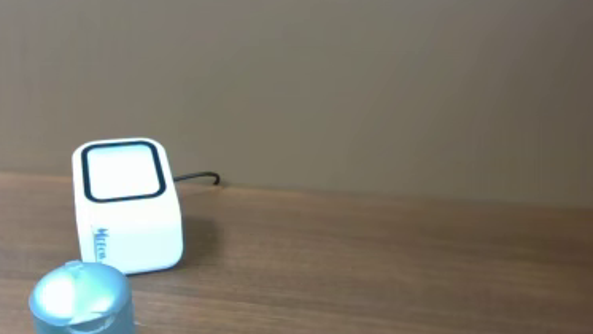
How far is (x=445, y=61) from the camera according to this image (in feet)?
1.857

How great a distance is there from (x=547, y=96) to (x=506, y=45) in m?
0.072

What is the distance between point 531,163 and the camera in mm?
603

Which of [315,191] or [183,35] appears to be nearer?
[183,35]

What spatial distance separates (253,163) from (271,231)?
116 millimetres

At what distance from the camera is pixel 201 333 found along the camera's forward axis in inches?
14.87

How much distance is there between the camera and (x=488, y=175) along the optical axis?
611 millimetres

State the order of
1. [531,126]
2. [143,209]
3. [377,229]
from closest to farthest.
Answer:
[143,209] < [377,229] < [531,126]

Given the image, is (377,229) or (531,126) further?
(531,126)

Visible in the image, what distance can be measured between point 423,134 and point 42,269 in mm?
421

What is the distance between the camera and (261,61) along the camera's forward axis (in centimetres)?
57.5

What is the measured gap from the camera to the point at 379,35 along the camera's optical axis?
1.834 feet

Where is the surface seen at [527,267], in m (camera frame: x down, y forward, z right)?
(0.095, 0.495, 0.213)

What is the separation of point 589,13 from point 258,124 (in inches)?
13.63

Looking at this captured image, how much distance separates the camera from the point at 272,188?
0.632 m

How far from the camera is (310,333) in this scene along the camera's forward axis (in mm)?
387

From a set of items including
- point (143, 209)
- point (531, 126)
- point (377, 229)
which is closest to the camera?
point (143, 209)

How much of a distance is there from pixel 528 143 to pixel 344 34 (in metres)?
0.236

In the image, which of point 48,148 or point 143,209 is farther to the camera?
point 48,148

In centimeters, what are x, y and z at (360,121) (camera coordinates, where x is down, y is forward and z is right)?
(-4.9, 59.5, 6.9)

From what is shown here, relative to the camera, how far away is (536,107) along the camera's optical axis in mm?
579

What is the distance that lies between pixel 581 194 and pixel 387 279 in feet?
0.957

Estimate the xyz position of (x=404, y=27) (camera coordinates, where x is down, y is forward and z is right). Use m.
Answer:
(-0.141, 0.554, 0.108)
